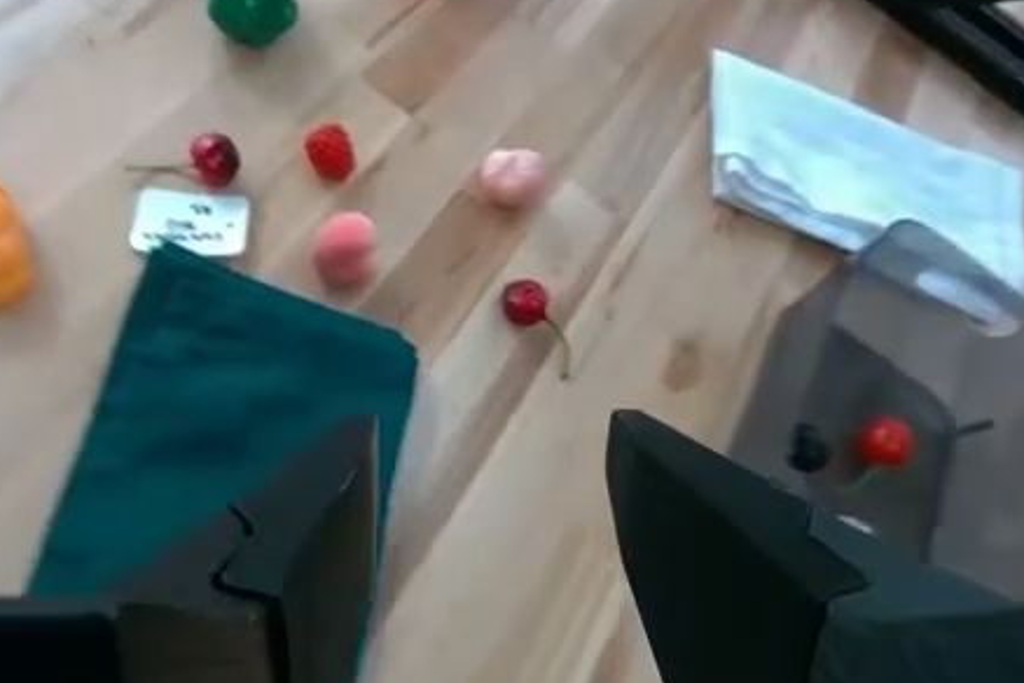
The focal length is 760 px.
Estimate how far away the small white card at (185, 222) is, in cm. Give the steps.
Real span ≈ 5.2 cm
Edge pixels: (133, 218), (249, 227)
Span in pixels = √((249 − 133)² + (227 − 218)²) = 116 px
Distance from the camera = focal length × real span / span in pixels = 760 × 5.2 / 116 = 34.1 cm
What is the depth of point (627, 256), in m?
0.42
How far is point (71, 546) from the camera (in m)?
0.27
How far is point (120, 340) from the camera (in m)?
0.30
